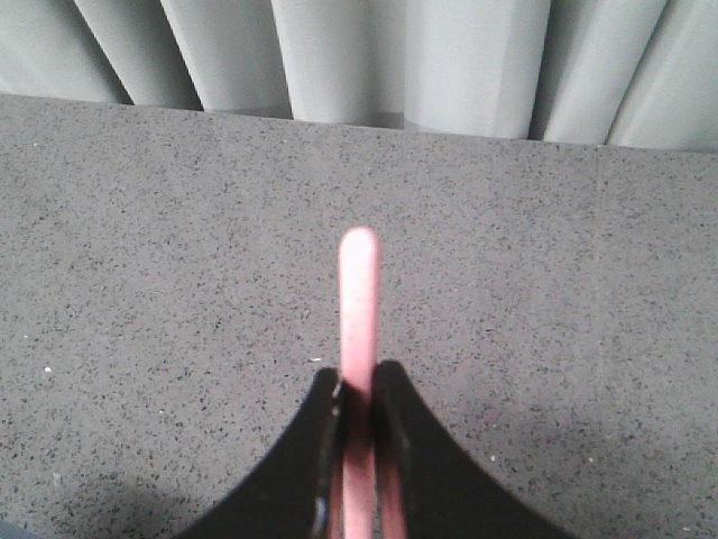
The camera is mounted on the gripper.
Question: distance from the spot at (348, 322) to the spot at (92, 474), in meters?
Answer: 0.255 m

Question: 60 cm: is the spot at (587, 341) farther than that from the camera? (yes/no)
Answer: No

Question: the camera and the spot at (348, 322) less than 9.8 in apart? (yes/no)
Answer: Yes

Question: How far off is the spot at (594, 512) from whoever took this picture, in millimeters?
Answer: 262 mm

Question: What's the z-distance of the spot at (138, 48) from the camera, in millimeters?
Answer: 444 mm

